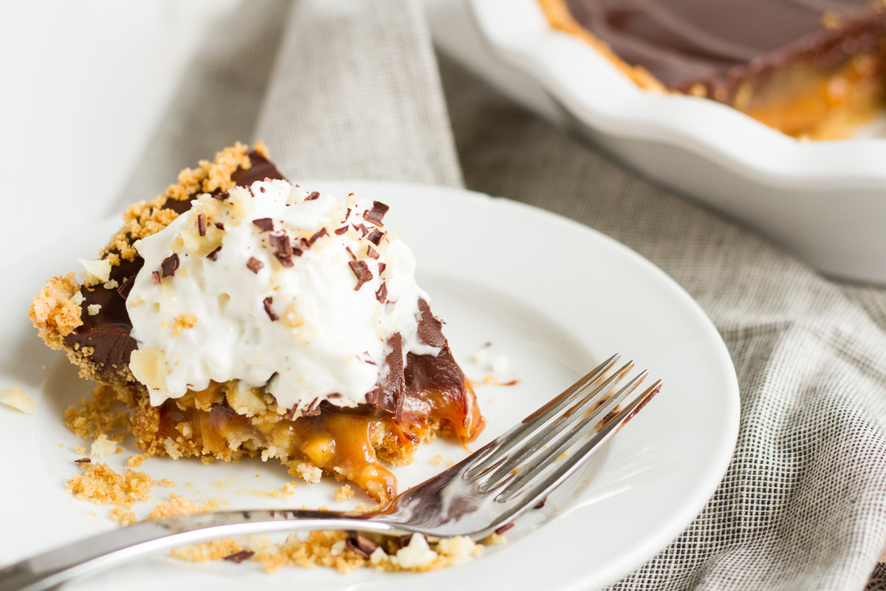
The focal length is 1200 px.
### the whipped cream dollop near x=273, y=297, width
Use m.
I'd put it at 0.064 m.

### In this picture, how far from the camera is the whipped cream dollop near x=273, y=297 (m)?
0.258 m or so.

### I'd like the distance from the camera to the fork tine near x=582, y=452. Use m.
I'd estimate 0.257 m.

